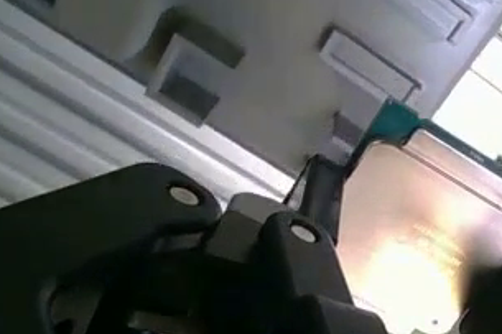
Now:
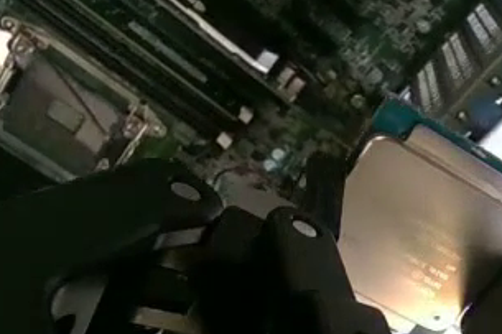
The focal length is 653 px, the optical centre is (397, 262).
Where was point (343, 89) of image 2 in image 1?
out of view
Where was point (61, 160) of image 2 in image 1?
out of view
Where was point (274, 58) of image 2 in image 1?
out of view
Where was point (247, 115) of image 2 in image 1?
out of view
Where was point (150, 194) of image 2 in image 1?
on the gripper
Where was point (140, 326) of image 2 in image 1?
on the gripper
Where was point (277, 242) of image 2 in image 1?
on the gripper
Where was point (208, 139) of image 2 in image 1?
out of view
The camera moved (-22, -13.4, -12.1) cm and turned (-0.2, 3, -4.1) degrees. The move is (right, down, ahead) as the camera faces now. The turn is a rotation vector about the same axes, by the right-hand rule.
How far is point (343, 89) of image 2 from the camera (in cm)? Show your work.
Same point in image 1: out of view, so can't triangulate
Depth by eye ≈ 38.8 cm
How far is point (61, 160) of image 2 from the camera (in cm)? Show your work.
Same point in image 1: out of view, so can't triangulate
Depth by eye ≈ 40.6 cm
